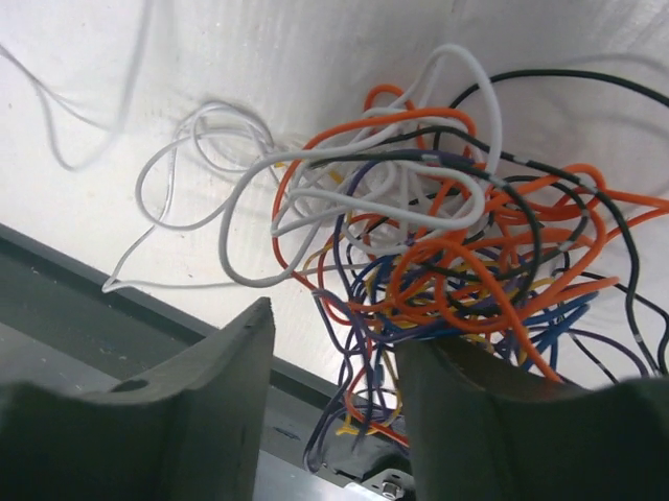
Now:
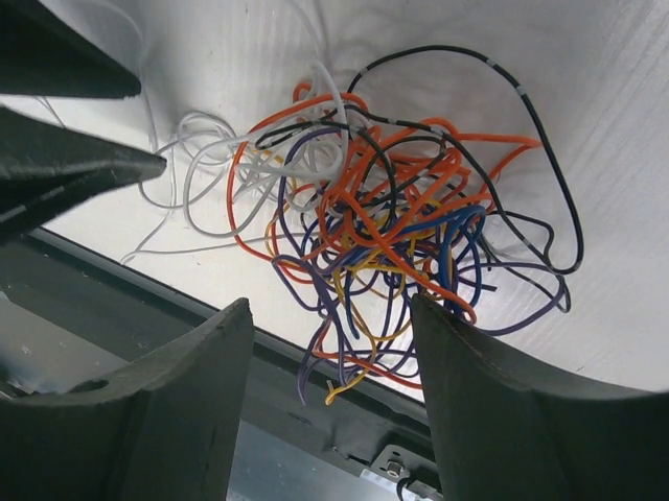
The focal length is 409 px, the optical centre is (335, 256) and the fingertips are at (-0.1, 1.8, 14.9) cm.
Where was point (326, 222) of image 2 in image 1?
[402, 276]
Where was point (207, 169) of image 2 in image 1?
[223, 174]
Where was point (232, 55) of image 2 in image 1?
[288, 34]
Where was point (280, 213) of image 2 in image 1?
[335, 245]
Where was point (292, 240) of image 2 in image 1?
[343, 276]
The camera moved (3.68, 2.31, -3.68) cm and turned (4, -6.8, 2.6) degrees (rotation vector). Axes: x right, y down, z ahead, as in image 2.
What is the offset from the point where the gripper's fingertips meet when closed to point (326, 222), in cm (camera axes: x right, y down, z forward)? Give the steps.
Same point in image 1: (402, 276)
Lens distortion: small
Corrected for the turn = (402, 276) rotated by (-4, 6.8, -2.6) degrees = (455, 301)
Parallax in x = 455 - 326 = 129 px
Pixels from centre = 455 - 335 = 120 px
Depth = (focal length · move right - pixels from centre · move ahead) / parallax = (409 · 3.68 - 120 · (-3.68)) / 129 = (1505.12 - (-441.6)) / 129 = 1946.72 / 129 = 15.1 cm
Right of the camera = (x - centre x) · depth / focal length = (326 - 335) · 15.1 / 409 = -0.3 cm
Down from the camera = (y - centre y) · depth / focal length = (222 - 256) · 15.1 / 409 = -1.3 cm
Offset = (right, down, depth) - fingertips = (-0.3, -1.3, 15.1) - (-0.1, 1.8, 14.9) = (-0.2, -3.1, 0.2) cm
Between the fingers? no
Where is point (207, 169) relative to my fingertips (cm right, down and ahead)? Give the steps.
Same point in image 1: (223, 174)
Lens distortion: small
Corrected for the turn = (223, 174) rotated by (-4, 6.8, -2.6) degrees = (272, 209)
Parallax in x = 272 - 207 = 65 px
Pixels from centre = 272 - 335 = -63 px
Depth = (focal length · move right - pixels from centre · move ahead) / parallax = (409 · 3.68 - (-63) · (-3.68)) / 65 = (1505.12 - 231.84) / 65 = 1273.28 / 65 = 19.6 cm
Right of the camera = (x - centre x) · depth / focal length = (207 - 335) · 19.6 / 409 = -6.1 cm
Down from the camera = (y - centre y) · depth / focal length = (169 - 256) · 19.6 / 409 = -4.2 cm
Offset = (right, down, depth) - fingertips = (-6.1, -4.2, 19.6) - (-0.1, 1.8, 14.9) = (-6.0, -6.0, 4.7) cm
Between the fingers? no
